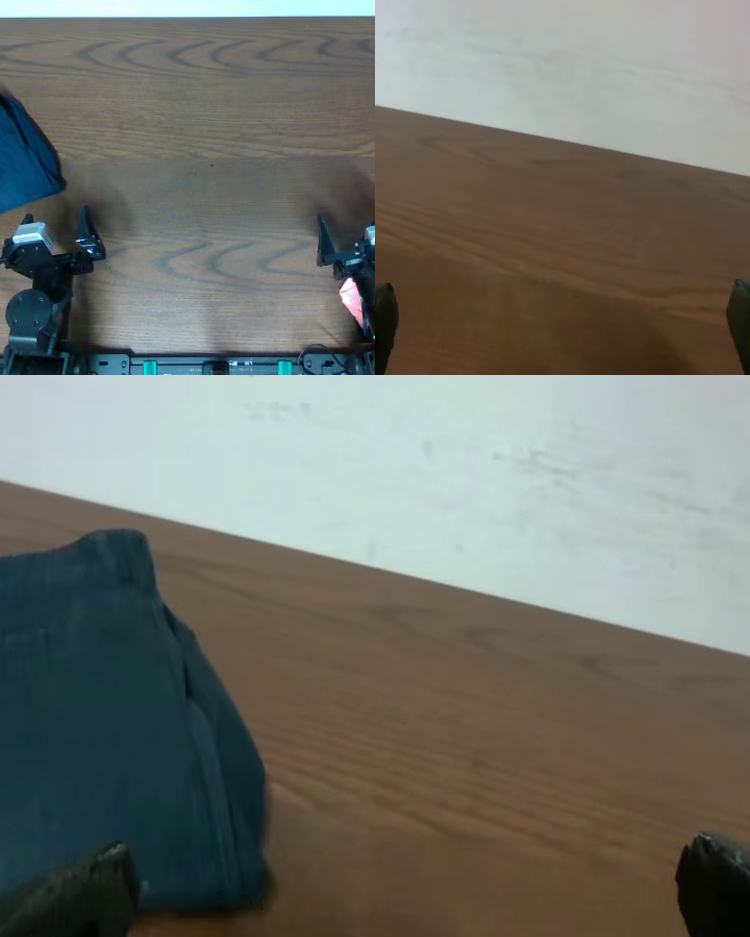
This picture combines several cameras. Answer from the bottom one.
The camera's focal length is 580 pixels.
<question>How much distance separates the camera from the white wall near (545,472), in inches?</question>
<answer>21.3 in</answer>
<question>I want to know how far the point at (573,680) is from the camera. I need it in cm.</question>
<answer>49.2 cm</answer>
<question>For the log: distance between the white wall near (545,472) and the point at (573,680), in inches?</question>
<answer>8.0 in</answer>
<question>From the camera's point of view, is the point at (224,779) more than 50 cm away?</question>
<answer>no</answer>
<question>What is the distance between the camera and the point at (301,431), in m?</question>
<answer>0.555 m</answer>
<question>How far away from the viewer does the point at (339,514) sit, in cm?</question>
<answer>59.0 cm</answer>
